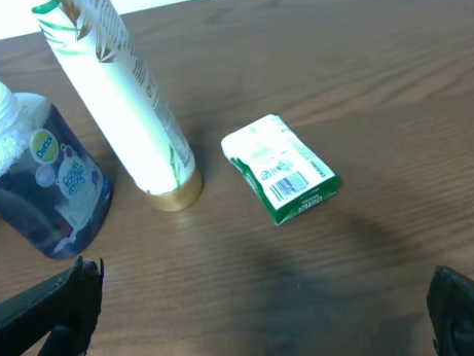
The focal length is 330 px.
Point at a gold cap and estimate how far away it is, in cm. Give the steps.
Location: (174, 201)
Endpoints: (155, 207), (201, 181)
Span in the image = √((201 - 155)² + (207 - 181)²) = 53 px
Actual span ≈ 4.1 cm
Distance = focal length × actual span / span in the image = 330 × 4.1 / 53 = 25.5 cm
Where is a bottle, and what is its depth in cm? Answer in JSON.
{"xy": [17, 165], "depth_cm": 19.8}
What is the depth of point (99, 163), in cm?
31.9
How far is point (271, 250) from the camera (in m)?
0.23
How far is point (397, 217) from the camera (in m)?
0.24
